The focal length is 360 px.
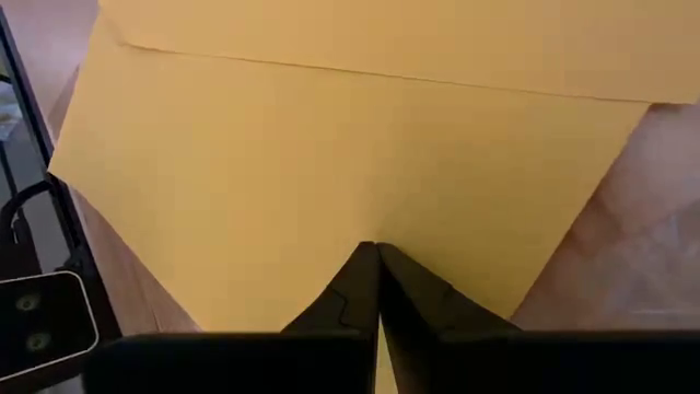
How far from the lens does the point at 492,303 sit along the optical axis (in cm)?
9.4

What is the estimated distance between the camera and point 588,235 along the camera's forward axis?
83 millimetres

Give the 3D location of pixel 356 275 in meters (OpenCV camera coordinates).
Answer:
(0.002, 0.017, 0.079)

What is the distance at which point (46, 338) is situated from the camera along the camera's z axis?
0.161 metres

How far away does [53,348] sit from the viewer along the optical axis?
0.160 metres

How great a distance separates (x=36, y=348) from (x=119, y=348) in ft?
0.588

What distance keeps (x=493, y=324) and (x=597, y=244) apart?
4.1cm

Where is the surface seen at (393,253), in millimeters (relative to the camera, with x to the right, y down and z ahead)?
(12, 15, 94)

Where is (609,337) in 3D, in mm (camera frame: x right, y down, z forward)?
(26, 14, 36)

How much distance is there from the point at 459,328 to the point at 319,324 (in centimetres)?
2.3

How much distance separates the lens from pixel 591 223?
0.083 m

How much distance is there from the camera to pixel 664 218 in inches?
2.93

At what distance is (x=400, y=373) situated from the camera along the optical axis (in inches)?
3.17

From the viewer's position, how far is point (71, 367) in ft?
0.526

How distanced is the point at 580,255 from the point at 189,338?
8.6 centimetres

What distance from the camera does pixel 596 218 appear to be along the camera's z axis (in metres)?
0.082

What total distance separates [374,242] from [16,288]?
0.573 ft
